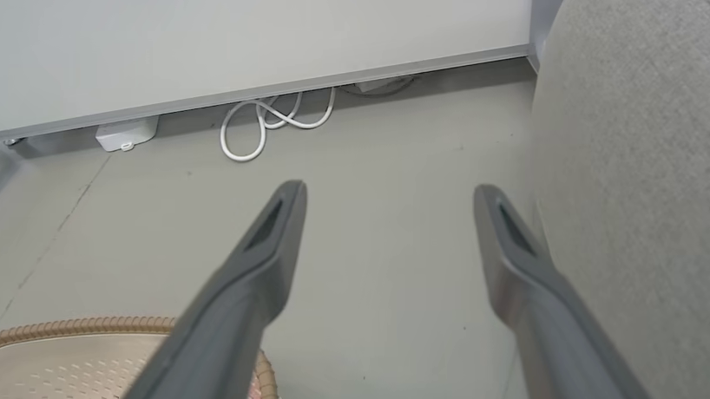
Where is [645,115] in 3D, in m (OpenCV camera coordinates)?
(0.131, -0.037, 0.177)

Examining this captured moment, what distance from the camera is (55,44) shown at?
626mm

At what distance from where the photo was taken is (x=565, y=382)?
62mm

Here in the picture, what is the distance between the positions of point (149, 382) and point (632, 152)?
205 millimetres

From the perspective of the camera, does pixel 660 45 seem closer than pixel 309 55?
Yes

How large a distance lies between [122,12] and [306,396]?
548 millimetres

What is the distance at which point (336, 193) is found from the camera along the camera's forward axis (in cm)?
60.0

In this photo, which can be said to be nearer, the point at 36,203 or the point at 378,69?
the point at 378,69

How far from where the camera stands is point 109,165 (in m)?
0.755

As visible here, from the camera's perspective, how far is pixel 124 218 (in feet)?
2.160

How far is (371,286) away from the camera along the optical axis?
1.621ft

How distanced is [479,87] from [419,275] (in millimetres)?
363

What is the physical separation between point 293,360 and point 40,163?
65.8 cm

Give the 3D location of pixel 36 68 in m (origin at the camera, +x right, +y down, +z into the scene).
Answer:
(-0.481, -0.199, 0.658)

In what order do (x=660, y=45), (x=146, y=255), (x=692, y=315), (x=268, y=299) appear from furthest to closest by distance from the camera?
(x=146, y=255), (x=660, y=45), (x=692, y=315), (x=268, y=299)

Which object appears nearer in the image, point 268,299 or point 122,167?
point 268,299

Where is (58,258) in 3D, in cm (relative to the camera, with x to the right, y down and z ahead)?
(-41.9, 8.4, 63.3)

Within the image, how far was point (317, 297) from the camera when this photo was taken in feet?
1.649

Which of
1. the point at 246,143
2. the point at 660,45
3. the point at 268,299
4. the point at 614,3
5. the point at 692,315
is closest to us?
the point at 268,299

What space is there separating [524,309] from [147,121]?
2.688 ft

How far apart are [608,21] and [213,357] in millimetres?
250

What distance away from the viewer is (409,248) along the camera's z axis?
1.697 feet

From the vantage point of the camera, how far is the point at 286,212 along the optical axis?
0.311 ft
